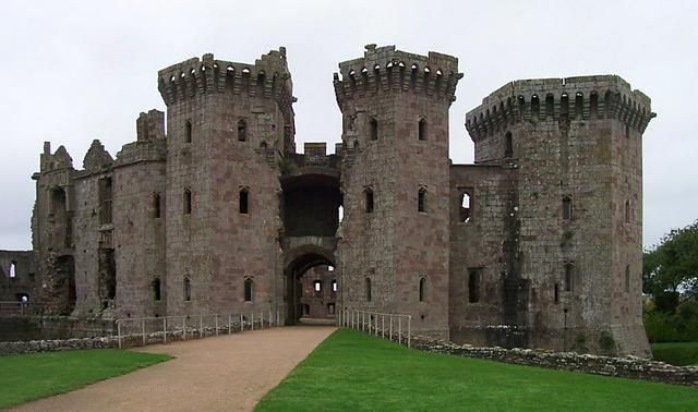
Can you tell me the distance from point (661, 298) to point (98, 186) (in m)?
39.6

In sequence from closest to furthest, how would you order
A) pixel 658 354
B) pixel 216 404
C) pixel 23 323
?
1. pixel 216 404
2. pixel 658 354
3. pixel 23 323

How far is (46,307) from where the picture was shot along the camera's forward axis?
51594 mm

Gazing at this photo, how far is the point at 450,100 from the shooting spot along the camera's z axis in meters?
40.2

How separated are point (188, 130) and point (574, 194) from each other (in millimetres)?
20335

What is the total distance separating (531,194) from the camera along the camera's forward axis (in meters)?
40.3

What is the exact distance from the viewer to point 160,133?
4484 centimetres

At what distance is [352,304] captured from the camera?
3856 cm

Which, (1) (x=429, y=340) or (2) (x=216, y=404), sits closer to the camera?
(2) (x=216, y=404)

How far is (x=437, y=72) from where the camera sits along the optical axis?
39.0 m

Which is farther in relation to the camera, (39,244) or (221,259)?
(39,244)

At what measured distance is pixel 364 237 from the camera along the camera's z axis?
38594mm

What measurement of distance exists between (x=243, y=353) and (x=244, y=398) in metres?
8.67

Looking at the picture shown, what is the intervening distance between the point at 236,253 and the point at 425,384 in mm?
22238

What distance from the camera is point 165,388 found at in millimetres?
17547

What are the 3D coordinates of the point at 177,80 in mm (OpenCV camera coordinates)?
(-8987, -6590, 40406)

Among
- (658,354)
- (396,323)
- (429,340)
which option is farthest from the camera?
(658,354)

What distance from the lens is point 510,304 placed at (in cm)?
4022

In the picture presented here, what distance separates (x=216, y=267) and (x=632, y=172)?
22.3m

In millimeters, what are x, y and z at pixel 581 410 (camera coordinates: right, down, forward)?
(4539, 3986, 15055)

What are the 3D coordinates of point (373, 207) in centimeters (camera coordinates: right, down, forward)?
(123, 8, 3856)

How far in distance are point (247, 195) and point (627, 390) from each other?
2518cm

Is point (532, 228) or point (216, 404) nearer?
point (216, 404)
